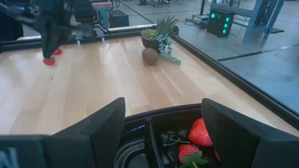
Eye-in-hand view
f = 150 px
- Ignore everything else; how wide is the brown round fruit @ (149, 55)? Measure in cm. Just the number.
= 5.8
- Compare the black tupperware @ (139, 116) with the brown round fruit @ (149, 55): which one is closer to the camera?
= black tupperware
